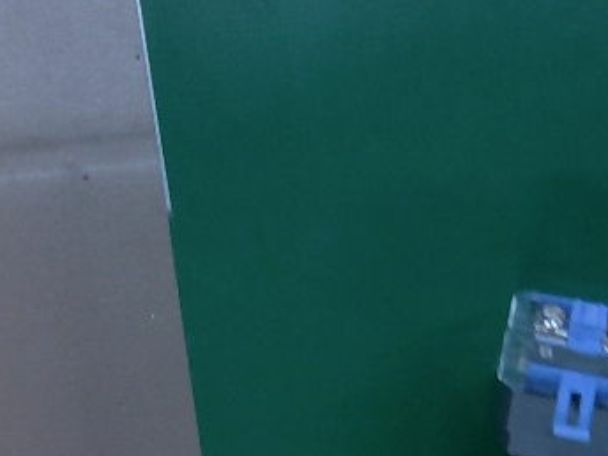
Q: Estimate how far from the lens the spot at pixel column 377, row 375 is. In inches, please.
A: ~8.4 inches
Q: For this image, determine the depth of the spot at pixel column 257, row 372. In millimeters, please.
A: ~216 millimeters
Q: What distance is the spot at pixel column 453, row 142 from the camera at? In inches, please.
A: ~8.2 inches
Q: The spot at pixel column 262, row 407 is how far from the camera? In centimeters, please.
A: ~21.7 centimeters
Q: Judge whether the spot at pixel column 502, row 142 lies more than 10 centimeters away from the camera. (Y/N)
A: Y
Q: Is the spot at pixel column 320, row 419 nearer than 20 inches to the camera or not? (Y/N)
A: Y
